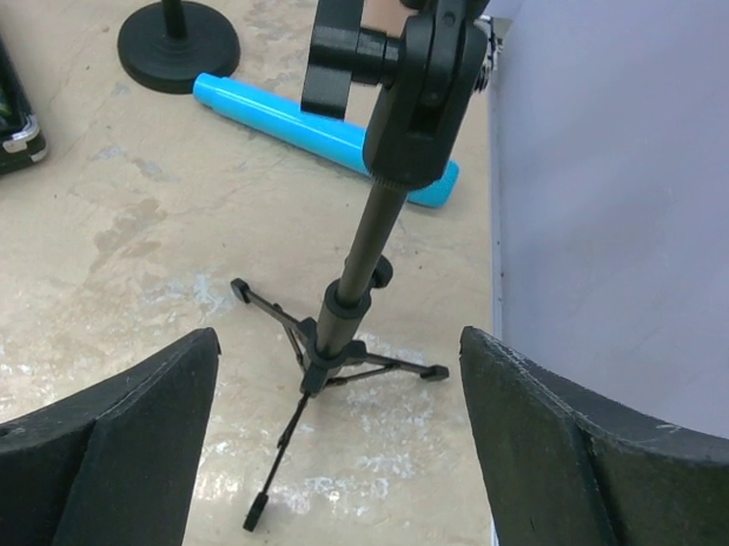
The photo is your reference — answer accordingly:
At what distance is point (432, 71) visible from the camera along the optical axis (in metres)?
0.100

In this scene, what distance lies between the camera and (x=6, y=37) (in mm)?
445

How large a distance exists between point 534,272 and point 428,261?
0.274 feet

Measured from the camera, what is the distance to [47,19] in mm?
463

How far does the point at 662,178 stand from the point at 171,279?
1.054 ft

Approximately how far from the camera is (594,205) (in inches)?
13.41

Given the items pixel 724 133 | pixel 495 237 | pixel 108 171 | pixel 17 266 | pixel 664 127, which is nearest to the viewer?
pixel 724 133

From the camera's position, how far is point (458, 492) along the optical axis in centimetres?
34.3

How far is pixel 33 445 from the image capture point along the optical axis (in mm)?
62

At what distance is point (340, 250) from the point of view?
0.409m

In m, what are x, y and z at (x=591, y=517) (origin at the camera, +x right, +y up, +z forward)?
(0.032, -0.035, 0.073)

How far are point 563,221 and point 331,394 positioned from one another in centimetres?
20.8

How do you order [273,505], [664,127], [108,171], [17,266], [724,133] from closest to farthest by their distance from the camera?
[724,133], [664,127], [273,505], [17,266], [108,171]

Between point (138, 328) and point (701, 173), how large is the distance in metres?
0.347

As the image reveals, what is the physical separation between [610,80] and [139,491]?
0.372 m

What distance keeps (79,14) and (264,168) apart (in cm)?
24.8

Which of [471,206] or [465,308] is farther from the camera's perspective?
[471,206]

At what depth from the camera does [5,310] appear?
34.1 centimetres

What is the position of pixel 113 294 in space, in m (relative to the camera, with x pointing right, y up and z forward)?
(-0.181, -0.016, 0.359)

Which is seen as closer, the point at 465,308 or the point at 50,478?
the point at 50,478

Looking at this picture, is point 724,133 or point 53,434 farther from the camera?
point 724,133

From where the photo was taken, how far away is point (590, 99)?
371mm

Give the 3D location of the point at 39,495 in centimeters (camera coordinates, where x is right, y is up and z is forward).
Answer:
(-3.9, -2.7, 5.9)
